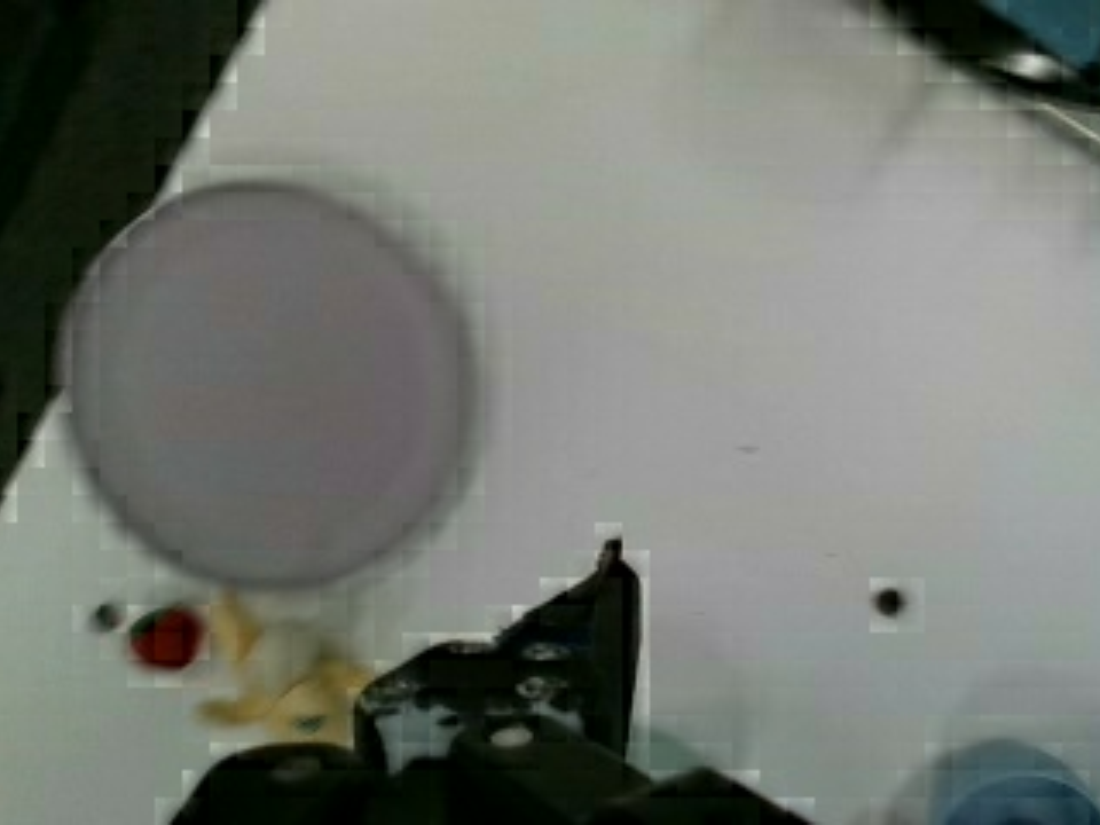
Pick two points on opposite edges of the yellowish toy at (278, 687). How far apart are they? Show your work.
Physical size ≈ 5.1 cm
Opposite edges: (266, 726), (298, 624)
Size in the image = √((298 - 266)² + (726 - 624)²) = 107 px
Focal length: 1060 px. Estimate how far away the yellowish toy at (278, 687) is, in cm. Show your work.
Depth = focal length × physical size / size in the image = 1060 × 5.1 / 107 = 50.5 cm
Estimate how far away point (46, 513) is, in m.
0.53
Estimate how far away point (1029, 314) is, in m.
0.54
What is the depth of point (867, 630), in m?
0.53
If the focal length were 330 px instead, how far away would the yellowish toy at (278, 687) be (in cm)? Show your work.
Depth = focal length × physical size / size in the image = 330 × 5.1 / 107 = 15.7 cm
